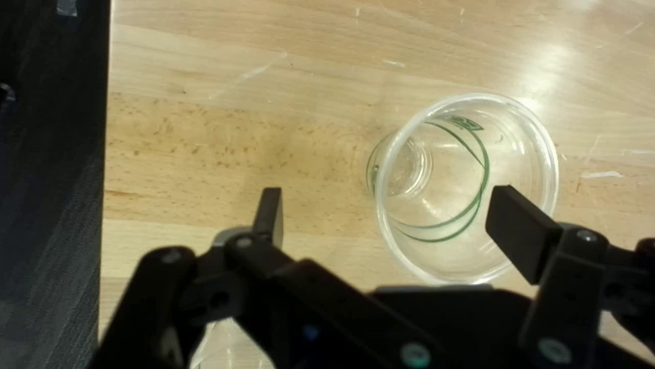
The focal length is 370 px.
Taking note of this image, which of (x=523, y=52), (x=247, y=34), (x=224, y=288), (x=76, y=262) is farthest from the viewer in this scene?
(x=76, y=262)

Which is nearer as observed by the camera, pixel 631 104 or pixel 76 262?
pixel 631 104

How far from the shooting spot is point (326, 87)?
27.0 centimetres

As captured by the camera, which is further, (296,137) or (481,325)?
(296,137)

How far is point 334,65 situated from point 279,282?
20.8 cm

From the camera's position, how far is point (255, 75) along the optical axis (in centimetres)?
26.0

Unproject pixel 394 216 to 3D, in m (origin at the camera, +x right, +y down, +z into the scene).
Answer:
(0.051, 0.029, 0.300)

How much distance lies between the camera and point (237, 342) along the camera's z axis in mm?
293

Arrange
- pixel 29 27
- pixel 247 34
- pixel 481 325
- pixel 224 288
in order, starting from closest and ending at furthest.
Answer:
pixel 481 325 → pixel 224 288 → pixel 247 34 → pixel 29 27

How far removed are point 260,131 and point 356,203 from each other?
9.2 centimetres

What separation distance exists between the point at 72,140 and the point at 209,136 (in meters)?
1.02

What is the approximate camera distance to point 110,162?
253 millimetres

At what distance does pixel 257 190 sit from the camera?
27.5 centimetres

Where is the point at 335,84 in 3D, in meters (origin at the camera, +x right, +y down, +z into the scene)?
(0.004, -0.070, 0.271)

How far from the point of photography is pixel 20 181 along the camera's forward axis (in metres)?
1.05

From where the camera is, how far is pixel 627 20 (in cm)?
30.4

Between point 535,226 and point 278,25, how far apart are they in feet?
0.67

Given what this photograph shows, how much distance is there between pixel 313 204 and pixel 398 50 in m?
0.13

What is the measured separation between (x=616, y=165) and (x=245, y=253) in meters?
0.36

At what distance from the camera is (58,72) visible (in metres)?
1.01

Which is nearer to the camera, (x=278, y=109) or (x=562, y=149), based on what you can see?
(x=278, y=109)

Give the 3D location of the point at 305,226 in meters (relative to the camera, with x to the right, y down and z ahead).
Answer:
(-0.020, 0.036, 0.288)

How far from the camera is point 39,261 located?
1.10m
